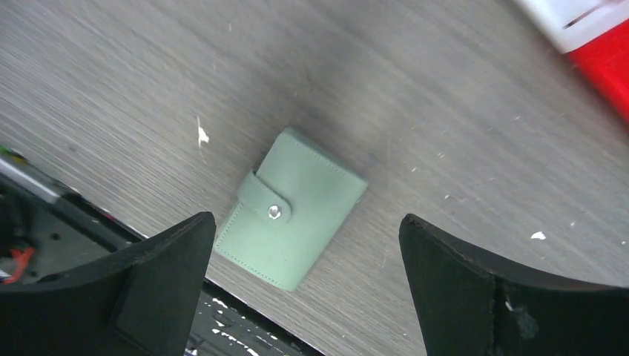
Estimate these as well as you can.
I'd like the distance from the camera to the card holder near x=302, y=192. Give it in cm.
Roughly 23.2 centimetres
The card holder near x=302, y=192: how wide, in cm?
Roughly 7.9 centimetres
